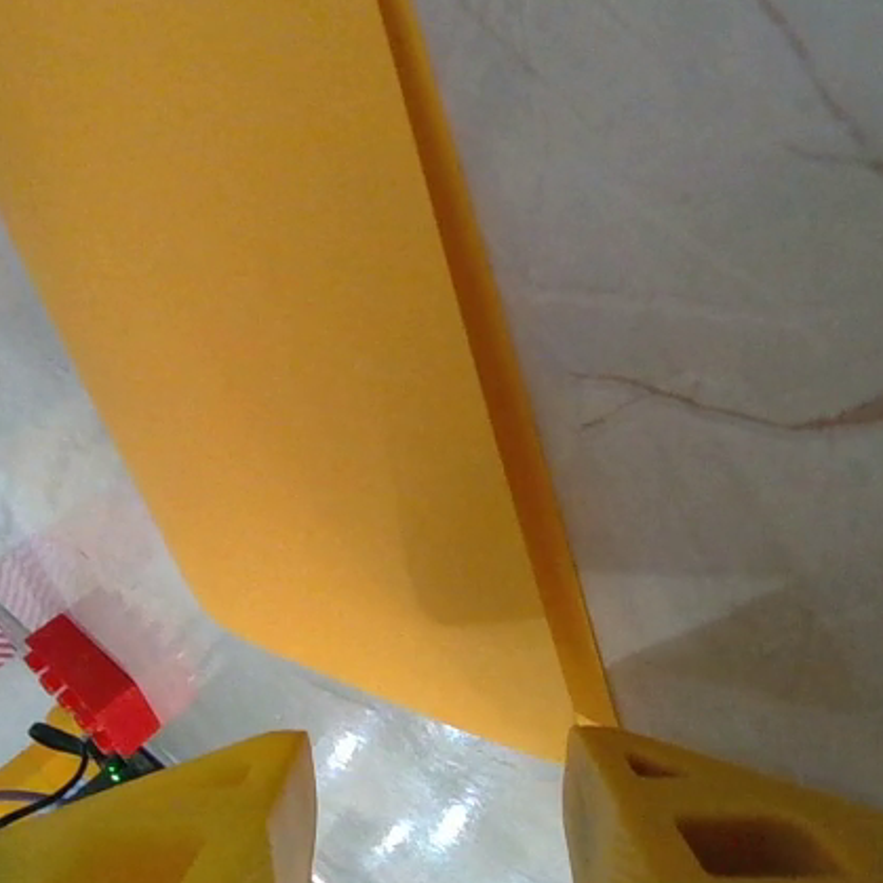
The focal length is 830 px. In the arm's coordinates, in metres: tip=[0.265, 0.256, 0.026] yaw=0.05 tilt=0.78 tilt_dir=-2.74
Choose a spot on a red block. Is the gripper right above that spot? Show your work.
Red block: pixel (70, 664)
Going straight down, the gripper lands at: (527, 683)
Gap right in the picture: about -0.222 m
Gap up in the picture: about -0.198 m (measured in the arm's xy plane; from this camera angle, the point appears above the landing spot)
Picture right, in the arm's axes = (cos(yaw), sin(yaw)) = (cos(0.05), sin(0.05)) = (0.999, 0.050)
Picture up, in the arm's axes = (-sin(yaw), cos(yaw)) = (-0.050, 0.999)
Move = gap right * picture right + gap up * picture up = -0.222 * (0.999, 0.050) + (-0.198) * (-0.050, 0.999) = (-0.212, -0.209) m
Target = tip + move = (0.265, 0.256) + (-0.212, -0.209) = (0.053, 0.047) m
Distance to move = sqrt((-0.212)^2 + (-0.209)^2) = 0.298 m
Lined up (within 0.02 m)? 0.298 >= 0.02, so no
